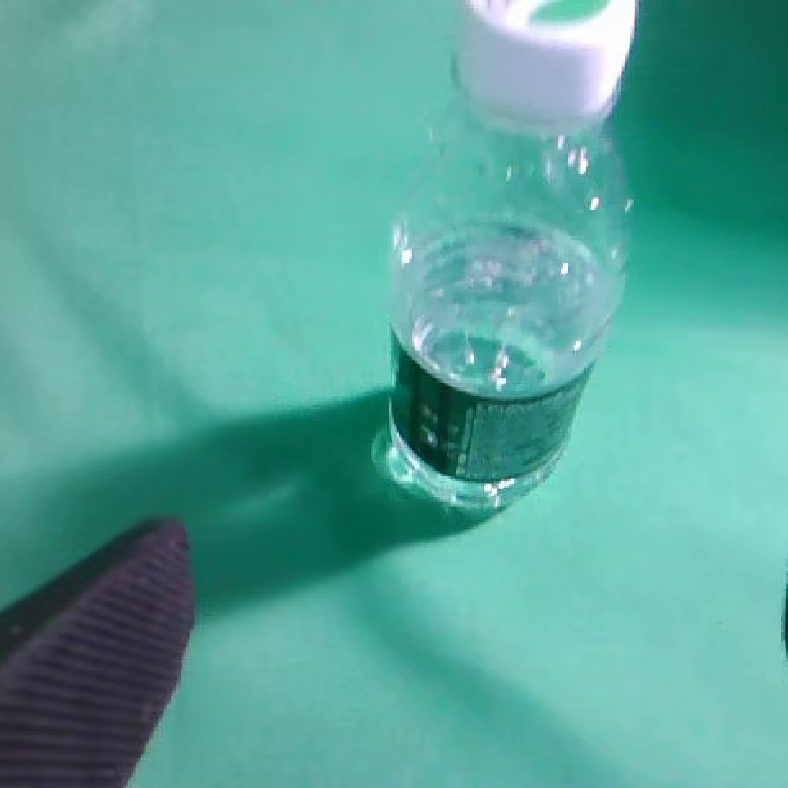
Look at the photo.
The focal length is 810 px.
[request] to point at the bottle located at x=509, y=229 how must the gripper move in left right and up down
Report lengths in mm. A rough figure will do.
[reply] Roughly 4 mm to the right and 35 mm up.
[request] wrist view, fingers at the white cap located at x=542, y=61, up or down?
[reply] Go up to aim at the white cap located at x=542, y=61.
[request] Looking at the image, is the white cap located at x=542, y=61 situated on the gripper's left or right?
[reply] Right.
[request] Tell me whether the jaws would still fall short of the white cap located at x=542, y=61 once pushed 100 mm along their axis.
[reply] no
